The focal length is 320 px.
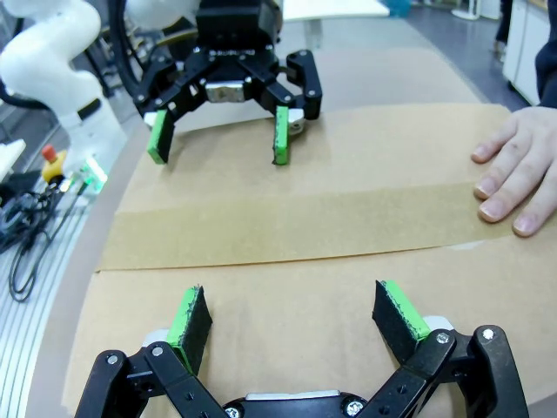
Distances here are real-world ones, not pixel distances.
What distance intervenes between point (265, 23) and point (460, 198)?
19.3cm

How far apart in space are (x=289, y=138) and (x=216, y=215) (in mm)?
92

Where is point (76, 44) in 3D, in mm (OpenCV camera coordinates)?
(-379, -319, 446)

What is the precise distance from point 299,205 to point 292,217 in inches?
0.42

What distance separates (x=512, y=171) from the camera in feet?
0.567

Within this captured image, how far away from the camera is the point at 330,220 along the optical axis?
0.170 meters

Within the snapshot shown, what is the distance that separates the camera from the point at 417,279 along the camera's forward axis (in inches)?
5.44

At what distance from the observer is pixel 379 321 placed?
0.123 m

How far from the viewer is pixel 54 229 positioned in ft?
1.904

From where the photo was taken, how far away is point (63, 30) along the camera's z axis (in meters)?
0.398

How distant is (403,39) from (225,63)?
3222mm

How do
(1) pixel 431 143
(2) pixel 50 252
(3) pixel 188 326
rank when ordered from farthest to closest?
(2) pixel 50 252
(1) pixel 431 143
(3) pixel 188 326

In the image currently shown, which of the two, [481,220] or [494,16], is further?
[494,16]

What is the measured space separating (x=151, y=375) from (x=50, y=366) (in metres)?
0.274

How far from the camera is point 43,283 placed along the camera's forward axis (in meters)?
0.493

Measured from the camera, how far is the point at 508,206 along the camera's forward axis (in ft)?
0.524

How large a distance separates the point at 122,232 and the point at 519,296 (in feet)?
0.746

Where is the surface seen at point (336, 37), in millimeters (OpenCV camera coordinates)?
(572, -1766, 2784)

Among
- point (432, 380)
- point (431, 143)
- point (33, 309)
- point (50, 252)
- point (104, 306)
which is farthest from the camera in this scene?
point (50, 252)

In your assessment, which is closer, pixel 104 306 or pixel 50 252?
pixel 104 306

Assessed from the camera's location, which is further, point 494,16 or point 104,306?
point 494,16

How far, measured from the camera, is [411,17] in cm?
326.4

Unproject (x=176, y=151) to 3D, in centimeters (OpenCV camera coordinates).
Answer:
(-8.5, -5.3, 25.1)
